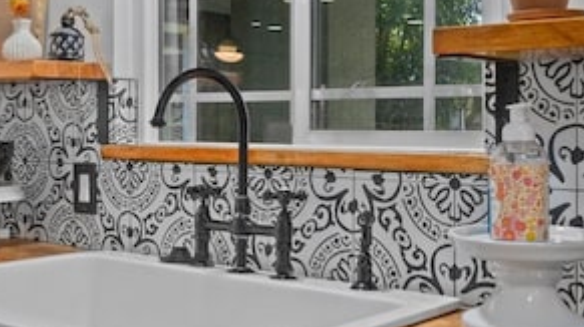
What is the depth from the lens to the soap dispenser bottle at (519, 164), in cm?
137.3
